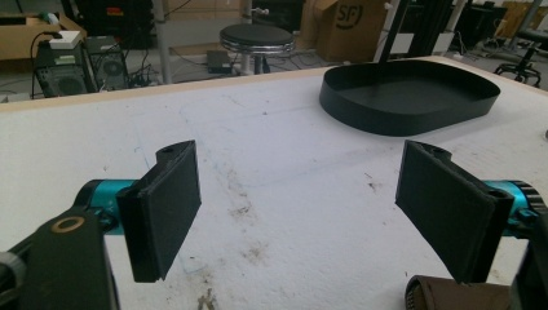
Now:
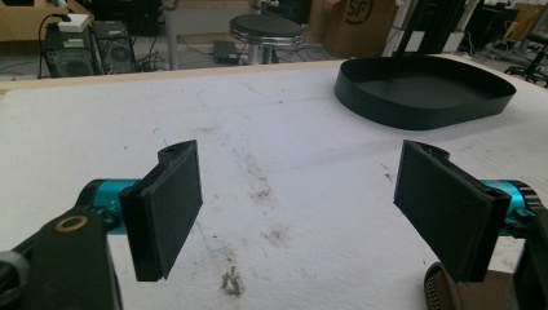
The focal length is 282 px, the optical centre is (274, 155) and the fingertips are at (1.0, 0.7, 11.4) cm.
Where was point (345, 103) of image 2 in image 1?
[330, 112]
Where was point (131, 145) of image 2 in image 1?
[110, 165]
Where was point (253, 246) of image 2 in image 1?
[231, 265]
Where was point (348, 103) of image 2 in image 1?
[332, 112]
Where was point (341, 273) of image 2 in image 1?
[321, 290]
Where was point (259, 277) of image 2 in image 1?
[236, 298]
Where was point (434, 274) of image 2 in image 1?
[414, 288]
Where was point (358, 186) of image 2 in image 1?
[341, 197]
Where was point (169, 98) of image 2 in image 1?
[153, 115]
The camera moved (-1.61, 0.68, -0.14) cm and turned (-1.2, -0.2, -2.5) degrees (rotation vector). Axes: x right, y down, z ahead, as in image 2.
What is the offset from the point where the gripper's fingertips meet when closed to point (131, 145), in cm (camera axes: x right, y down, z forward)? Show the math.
Match in image 1: (110, 165)
Lens distortion: small
Without the rotation = (110, 165) rotated by (1.2, 0.2, 2.5) degrees = (111, 152)
Parallax in x = 111 - 131 = -20 px
Pixels from centre = 111 - 274 = -163 px
Depth = (focal length · move right - pixels from centre · move ahead) / parallax = (282 · (-1.61) - (-163) · (-0.14)) / (-20) = (-454.02 - 22.82) / (-20) = -476.84 / (-20) = 23.8 cm
Right of the camera = (x - centre x) · depth / focal length = (131 - 274) · 23.8 / 282 = -12.1 cm
Down from the camera = (y - centre y) · depth / focal length = (145 - 155) · 23.8 / 282 = -0.8 cm
Offset = (right, down, depth) - fingertips = (-12.1, -0.8, 23.8) - (1.0, 0.7, 11.4) = (-13.1, -1.5, 12.4) cm
Between the fingers? no
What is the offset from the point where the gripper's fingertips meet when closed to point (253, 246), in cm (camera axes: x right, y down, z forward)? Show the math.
Match in image 1: (231, 265)
Lens distortion: small
Without the rotation = (231, 265) rotated by (1.2, 0.2, 2.5) degrees = (228, 256)
Parallax in x = 228 - 253 = -25 px
Pixels from centre = 228 - 274 = -46 px
Depth = (focal length · move right - pixels from centre · move ahead) / parallax = (282 · (-1.61) - (-46) · (-0.14)) / (-25) = (-454.02 - 6.44) / (-25) = -460.46 / (-25) = 18.4 cm
Right of the camera = (x - centre x) · depth / focal length = (253 - 274) · 18.4 / 282 = -1.4 cm
Down from the camera = (y - centre y) · depth / focal length = (246 - 155) · 18.4 / 282 = 5.9 cm
Offset = (right, down, depth) - fingertips = (-1.4, 5.9, 18.4) - (1.0, 0.7, 11.4) = (-2.4, 5.2, 7.0) cm
Between the fingers? no
